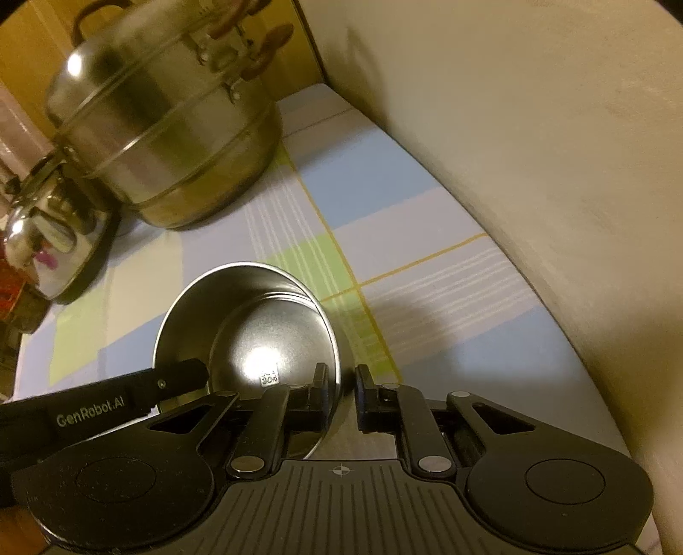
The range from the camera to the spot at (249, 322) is seventeen centimetres.
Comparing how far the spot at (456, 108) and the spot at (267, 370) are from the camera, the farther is the spot at (456, 108).
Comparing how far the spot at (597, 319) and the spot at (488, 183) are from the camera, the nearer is the spot at (597, 319).
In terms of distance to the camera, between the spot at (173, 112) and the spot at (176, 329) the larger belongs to the spot at (173, 112).
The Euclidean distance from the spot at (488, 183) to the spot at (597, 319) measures thirteen centimetres.
